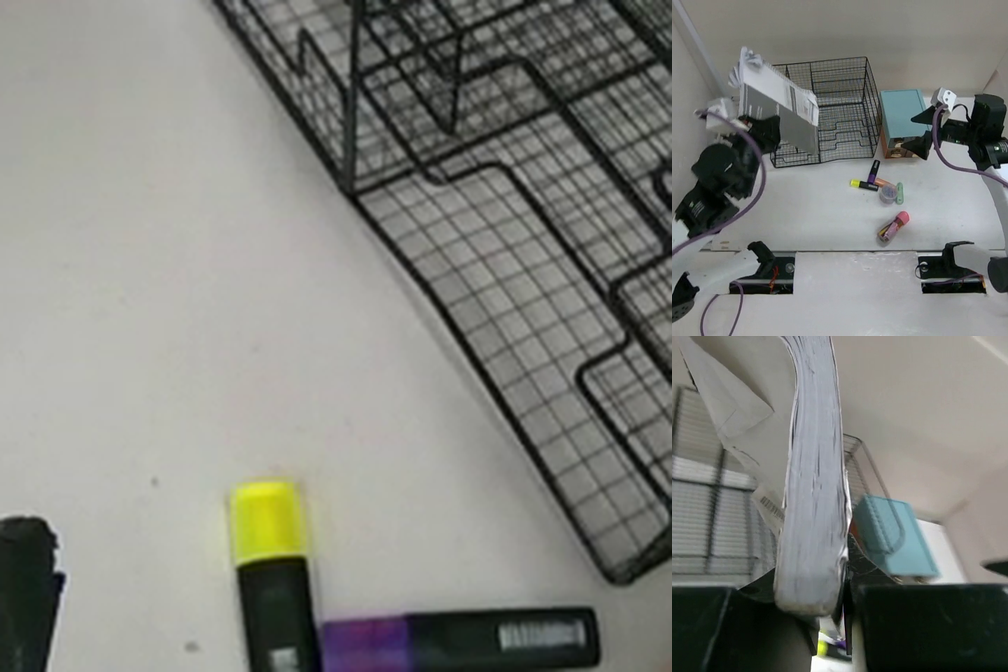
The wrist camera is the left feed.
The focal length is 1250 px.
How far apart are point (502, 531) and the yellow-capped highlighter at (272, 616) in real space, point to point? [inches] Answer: 3.8 in.
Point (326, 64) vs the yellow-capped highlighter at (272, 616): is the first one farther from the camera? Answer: Yes.
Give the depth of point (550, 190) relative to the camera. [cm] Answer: 57.2 cm.
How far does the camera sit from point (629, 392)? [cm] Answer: 52.0 cm.
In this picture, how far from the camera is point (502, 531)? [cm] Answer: 49.2 cm.
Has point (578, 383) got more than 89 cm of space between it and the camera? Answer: No.
